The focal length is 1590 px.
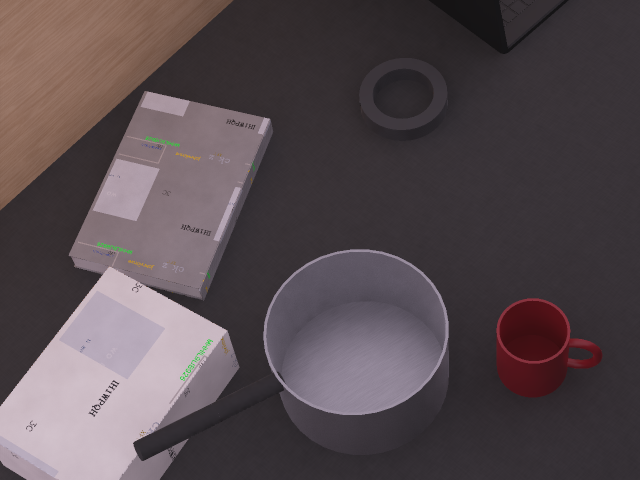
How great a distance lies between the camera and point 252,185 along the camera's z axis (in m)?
1.949

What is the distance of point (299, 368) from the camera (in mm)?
1812

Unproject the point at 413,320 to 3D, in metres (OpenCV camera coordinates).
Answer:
(0.108, 0.093, 1.829)

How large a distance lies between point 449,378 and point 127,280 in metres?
0.380

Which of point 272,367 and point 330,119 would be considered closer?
point 272,367

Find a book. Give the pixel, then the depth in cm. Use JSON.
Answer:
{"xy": [173, 194], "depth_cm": 192.0}

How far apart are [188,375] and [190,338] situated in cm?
4.5

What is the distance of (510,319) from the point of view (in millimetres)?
1755

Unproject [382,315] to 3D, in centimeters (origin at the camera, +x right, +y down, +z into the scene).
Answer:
(7.2, 8.7, 183.6)

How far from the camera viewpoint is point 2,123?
187.1 cm

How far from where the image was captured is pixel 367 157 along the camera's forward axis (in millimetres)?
1953

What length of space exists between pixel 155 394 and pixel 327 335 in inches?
8.96

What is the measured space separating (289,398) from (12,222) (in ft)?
1.551

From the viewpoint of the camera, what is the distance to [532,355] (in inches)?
70.54

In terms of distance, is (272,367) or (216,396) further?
(216,396)

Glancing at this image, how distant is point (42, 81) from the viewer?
1884 millimetres

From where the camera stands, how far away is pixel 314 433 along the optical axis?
5.714ft

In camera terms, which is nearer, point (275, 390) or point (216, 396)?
point (275, 390)
